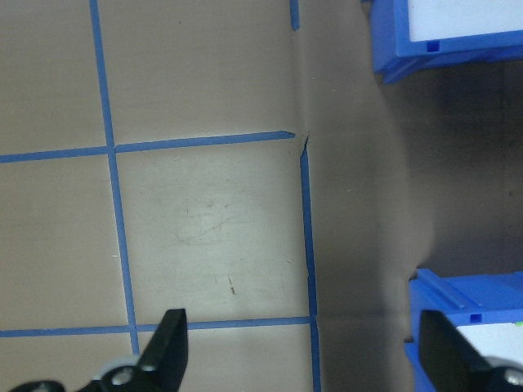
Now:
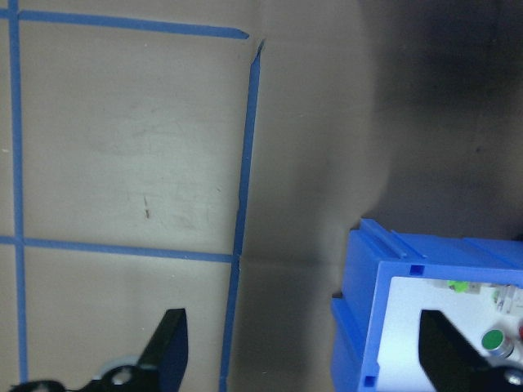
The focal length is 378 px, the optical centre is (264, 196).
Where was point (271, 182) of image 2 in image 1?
[332, 249]
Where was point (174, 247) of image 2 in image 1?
[258, 315]
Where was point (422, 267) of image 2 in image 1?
[480, 315]
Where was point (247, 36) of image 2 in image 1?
[293, 135]
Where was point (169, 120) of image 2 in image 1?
[240, 212]
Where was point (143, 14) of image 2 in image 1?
[210, 134]
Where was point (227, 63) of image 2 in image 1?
[281, 159]
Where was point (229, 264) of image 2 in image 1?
[308, 324]
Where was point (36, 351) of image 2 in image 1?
out of view
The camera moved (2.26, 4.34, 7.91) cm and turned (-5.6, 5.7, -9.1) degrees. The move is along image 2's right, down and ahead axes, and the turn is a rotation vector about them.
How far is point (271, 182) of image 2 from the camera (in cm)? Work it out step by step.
Match in image 1: (332, 249)
Lens distortion: small
Corrected for the turn = (332, 249) rotated by (5.6, -5.7, 9.1) degrees = (287, 218)
Disparity in y = 218 - 182 = 36 px
Pixels from centre = 218 - 196 = 22 px
Depth = (focal length * move down - pixels from centre * move ahead) / disparity = (378 * 4.34 - 22 * 7.91) / 36 = (1640.52 - 174.02) / 36 = 1466.5 / 36 = 40.7 cm
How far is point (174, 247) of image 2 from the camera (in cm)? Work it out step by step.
Match in image 1: (258, 315)
Lens distortion: small
Corrected for the turn = (258, 315) rotated by (5.6, -5.7, 9.1) degrees = (205, 271)
Disparity in x = 205 - 174 = 31 px
Pixels from centre = 205 - 264 = -59 px
Depth = (focal length * move right - pixels from centre * move ahead) / disparity = (378 * 2.26 - (-59) * 7.91) / 31 = (854.28 - (-466.69)) / 31 = 1320.97 / 31 = 42.6 cm
